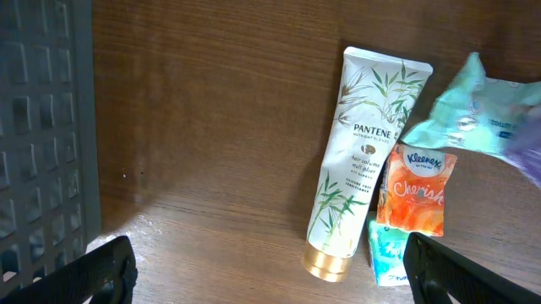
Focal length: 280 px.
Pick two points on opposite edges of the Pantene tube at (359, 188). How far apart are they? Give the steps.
Physical size ≈ 21.3 cm
Opposite edges: (340, 280), (389, 55)
Size in the image = √((389 − 340)² + (280 − 55)²) = 230 px
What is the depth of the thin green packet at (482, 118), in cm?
21.9
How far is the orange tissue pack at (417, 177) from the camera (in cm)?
24.6
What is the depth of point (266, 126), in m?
0.279
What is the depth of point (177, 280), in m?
0.341
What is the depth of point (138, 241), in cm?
33.4
